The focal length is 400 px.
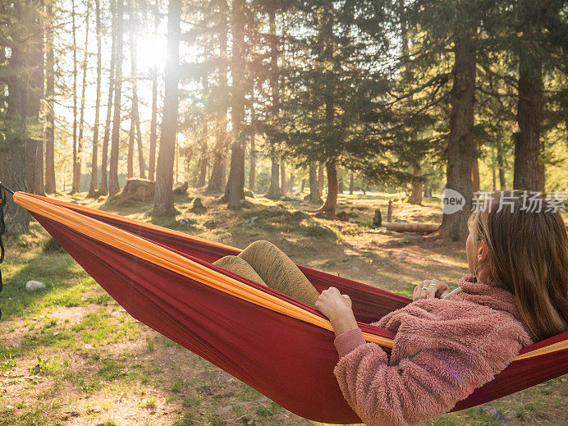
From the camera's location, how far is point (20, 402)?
2095mm

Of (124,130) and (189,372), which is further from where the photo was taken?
(124,130)

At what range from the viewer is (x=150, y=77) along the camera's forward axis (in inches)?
412

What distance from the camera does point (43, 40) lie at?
5.81 m

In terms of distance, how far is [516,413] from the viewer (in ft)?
6.98

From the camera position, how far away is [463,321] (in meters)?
0.96

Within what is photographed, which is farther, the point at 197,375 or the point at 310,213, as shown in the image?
the point at 310,213

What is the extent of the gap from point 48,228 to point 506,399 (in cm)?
258

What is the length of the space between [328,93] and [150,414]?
22.1 feet

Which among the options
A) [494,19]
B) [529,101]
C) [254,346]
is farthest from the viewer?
[529,101]

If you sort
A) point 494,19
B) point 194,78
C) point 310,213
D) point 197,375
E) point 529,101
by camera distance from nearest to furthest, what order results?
point 197,375, point 494,19, point 529,101, point 194,78, point 310,213

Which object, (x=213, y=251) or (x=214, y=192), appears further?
(x=214, y=192)

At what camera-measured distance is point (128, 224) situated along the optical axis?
6.68 ft

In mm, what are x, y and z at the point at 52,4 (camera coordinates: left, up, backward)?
(3567, 3224, -6165)

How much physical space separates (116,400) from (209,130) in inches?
343

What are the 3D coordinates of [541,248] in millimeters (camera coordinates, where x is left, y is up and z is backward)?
(-662, -91, -1011)

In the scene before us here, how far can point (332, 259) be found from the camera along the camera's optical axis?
606 centimetres

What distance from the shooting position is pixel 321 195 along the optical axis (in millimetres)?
17914

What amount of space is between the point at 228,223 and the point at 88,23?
32.3 ft

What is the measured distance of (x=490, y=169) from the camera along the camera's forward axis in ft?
63.9

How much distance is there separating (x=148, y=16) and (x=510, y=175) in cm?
2137

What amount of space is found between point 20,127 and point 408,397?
19.2 ft

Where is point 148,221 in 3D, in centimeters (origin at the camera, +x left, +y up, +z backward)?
(274, -16, -819)
